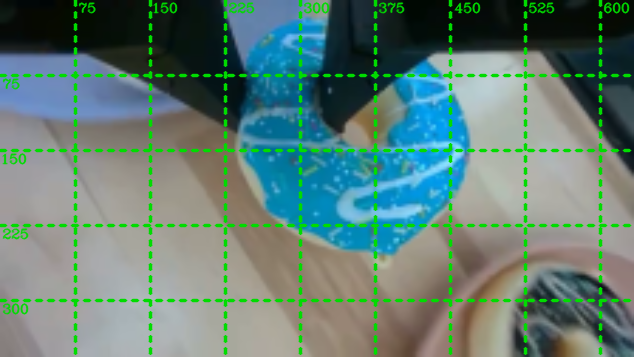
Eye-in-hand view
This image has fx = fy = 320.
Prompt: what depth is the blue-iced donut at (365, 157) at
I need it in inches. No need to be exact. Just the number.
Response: 4

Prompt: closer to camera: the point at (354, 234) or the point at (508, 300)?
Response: point at (354, 234)

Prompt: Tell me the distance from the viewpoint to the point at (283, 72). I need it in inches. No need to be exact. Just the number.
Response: 4

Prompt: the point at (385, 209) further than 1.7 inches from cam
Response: yep

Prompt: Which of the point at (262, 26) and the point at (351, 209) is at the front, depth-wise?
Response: point at (351, 209)

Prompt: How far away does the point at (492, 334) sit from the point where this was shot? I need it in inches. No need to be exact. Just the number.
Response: 5

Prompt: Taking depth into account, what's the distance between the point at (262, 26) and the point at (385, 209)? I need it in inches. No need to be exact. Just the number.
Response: 5

